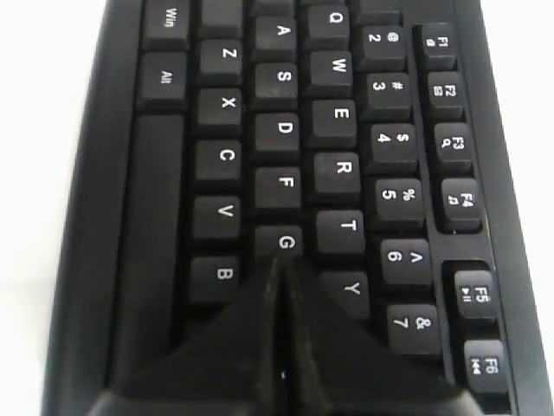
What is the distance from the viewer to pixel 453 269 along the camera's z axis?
0.423 feet

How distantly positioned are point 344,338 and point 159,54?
0.117m

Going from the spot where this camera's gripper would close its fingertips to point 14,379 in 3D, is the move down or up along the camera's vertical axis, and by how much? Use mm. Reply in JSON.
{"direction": "down", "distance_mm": 25}

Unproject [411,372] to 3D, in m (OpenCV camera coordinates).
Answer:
(0.020, 0.026, 0.062)

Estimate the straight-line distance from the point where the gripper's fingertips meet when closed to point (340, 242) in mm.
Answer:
27

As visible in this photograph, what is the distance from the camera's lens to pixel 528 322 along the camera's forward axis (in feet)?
0.411

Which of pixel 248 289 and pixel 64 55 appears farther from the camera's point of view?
pixel 64 55

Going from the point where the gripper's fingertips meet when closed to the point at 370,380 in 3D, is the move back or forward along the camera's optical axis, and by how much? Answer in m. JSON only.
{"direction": "back", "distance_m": 0.062}

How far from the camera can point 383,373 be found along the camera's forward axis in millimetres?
61

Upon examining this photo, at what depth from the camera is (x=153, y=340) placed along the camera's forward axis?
122 millimetres

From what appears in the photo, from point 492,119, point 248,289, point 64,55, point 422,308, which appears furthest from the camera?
point 64,55

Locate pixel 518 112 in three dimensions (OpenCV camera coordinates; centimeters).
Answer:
(9.5, -3.1, 16.8)

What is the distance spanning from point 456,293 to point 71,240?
118 mm

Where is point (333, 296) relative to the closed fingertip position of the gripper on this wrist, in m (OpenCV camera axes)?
(0.015, -0.003, 0.004)

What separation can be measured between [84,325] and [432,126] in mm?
124

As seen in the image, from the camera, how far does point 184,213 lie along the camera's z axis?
13.4cm

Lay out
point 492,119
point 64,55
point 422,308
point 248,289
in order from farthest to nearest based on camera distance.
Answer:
point 64,55
point 492,119
point 422,308
point 248,289

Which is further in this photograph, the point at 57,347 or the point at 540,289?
the point at 540,289

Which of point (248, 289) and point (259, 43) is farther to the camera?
point (259, 43)

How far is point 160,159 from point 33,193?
5.1 cm

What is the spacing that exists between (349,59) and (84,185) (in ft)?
0.321

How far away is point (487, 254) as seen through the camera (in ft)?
0.430

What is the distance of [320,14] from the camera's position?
15.3 centimetres

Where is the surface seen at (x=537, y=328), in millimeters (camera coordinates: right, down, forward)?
(76, 40, 125)

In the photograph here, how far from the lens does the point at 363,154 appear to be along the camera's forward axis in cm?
13.9

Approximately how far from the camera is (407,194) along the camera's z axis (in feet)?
0.438

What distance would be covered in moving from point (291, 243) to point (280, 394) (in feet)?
0.135
